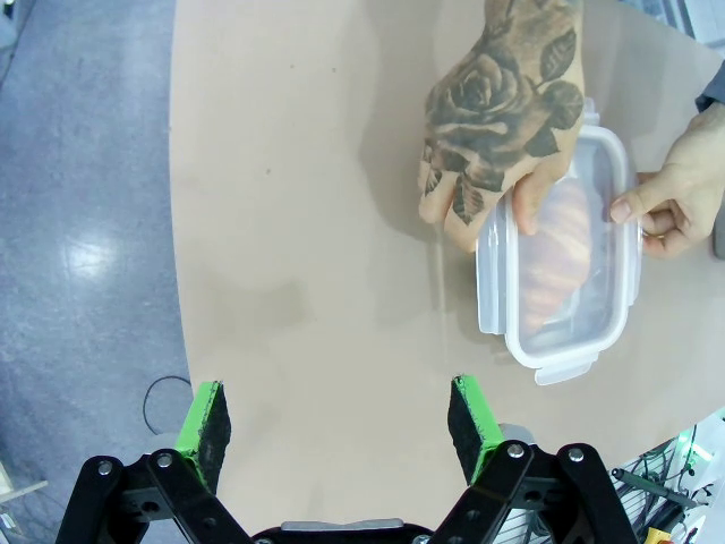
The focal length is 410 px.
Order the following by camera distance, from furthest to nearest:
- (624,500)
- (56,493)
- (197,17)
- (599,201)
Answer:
(56,493) → (624,500) → (599,201) → (197,17)

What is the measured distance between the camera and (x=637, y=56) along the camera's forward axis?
343mm

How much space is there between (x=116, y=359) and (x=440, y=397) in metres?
1.161

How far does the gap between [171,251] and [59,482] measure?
3.561ft

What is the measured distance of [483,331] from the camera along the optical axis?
36.0 centimetres

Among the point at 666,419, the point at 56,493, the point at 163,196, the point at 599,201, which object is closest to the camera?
the point at 599,201

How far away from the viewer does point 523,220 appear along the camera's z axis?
0.271 m

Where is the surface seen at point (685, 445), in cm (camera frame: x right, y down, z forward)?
(75.9, 37.7, 66.2)

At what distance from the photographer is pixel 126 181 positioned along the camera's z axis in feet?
3.533

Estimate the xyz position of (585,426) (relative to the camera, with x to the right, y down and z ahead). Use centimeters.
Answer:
(27.2, 17.1, 41.0)

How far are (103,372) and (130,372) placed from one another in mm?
102

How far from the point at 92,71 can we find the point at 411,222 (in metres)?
1.254

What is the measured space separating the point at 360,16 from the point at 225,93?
0.128 m

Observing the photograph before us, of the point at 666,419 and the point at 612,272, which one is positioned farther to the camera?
the point at 666,419

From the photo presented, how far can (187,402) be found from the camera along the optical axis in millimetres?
1213

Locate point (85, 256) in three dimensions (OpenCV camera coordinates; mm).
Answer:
(-830, -75, 1086)

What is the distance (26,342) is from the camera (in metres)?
1.090

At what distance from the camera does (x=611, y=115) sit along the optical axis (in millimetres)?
348

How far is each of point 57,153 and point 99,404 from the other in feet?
2.736

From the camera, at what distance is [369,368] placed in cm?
34.6

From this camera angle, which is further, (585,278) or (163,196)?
(163,196)

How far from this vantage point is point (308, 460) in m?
0.351

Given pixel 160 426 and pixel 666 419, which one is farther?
pixel 160 426
